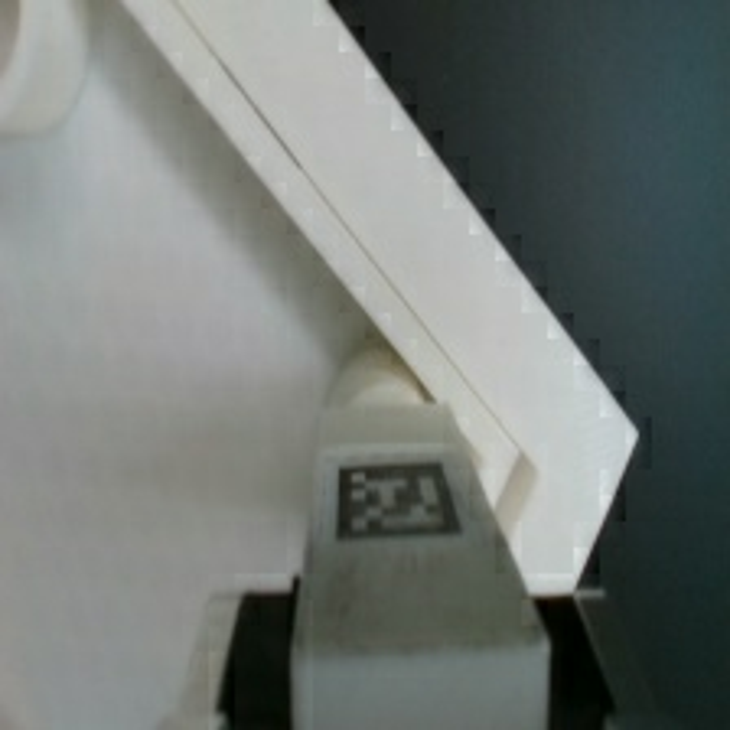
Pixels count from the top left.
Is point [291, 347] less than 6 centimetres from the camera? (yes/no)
no
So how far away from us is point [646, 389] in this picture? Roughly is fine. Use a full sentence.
Measured from the camera, point [646, 389] is 16 centimetres away.
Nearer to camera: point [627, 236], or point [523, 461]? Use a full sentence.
Of point [523, 461] and point [627, 236], the one nearer the lens is point [523, 461].
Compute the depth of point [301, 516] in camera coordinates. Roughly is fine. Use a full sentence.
The z-distance from the camera to point [301, 516] is 16 centimetres.
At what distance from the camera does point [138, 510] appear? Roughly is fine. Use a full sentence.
Looking through the camera, point [138, 510] is about 15 centimetres away.
